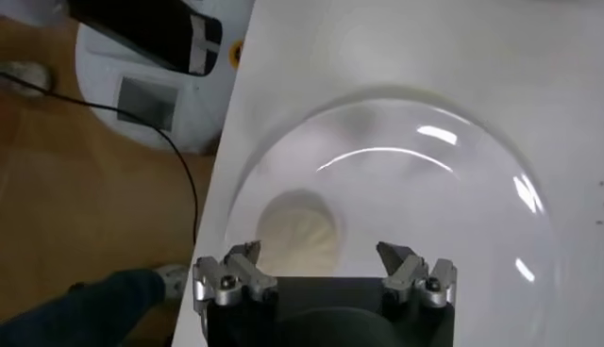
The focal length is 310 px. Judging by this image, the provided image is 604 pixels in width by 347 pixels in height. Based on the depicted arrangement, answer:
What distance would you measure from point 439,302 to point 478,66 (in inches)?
11.07

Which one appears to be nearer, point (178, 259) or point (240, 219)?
point (240, 219)

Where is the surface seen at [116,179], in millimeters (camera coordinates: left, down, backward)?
(685, 17, -1113)

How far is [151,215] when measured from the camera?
1.099 meters

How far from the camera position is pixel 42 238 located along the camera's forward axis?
3.666 feet

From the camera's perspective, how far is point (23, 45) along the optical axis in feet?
3.795

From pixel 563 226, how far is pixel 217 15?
899 mm

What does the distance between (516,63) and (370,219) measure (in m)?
0.228

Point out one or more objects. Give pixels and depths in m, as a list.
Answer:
- bun [297,231]: 0.316 m

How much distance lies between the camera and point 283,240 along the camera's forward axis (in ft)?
1.035

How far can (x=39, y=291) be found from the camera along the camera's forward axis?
3.632 ft

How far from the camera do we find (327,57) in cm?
33.5

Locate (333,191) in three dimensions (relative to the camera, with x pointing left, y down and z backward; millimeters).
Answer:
(-29, 17, -318)

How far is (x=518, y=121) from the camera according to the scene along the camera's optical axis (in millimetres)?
322

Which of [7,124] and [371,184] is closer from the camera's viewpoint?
[371,184]

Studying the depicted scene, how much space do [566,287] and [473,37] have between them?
0.906 feet

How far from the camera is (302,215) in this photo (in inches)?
12.48

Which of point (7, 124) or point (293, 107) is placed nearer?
point (293, 107)
